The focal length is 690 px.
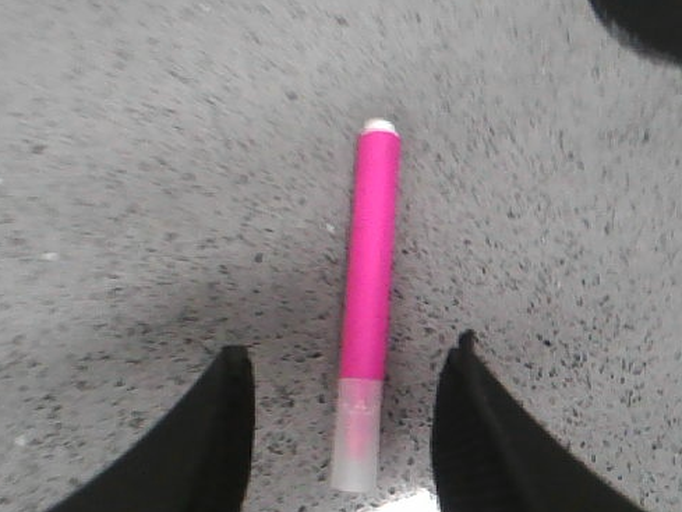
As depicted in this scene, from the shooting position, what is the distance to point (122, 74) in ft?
0.888

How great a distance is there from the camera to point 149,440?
8.5cm

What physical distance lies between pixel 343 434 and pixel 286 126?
0.119 m

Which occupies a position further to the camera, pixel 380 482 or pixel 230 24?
pixel 230 24

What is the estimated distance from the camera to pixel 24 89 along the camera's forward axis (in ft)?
0.873

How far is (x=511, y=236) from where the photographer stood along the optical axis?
0.270 m

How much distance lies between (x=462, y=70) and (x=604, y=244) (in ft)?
0.299

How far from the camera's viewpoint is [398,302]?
0.261m

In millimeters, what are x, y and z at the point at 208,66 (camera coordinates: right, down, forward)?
(-54, -77, 274)

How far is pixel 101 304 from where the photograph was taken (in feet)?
0.825

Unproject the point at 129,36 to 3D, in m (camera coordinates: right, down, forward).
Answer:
(-0.086, -0.088, 0.274)

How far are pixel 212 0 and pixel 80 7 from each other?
53mm

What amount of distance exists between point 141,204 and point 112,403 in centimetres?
7.2

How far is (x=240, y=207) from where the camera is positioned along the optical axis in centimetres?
26.3

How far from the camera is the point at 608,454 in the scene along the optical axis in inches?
10.06

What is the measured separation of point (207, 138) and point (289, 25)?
6.0cm

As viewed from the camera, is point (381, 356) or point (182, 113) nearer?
point (381, 356)

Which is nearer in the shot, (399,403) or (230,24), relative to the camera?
(399,403)

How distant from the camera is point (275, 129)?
27.1cm

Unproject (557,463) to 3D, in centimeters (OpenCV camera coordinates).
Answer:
(2.5, 2.4, 8.2)

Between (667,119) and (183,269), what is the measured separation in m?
0.207
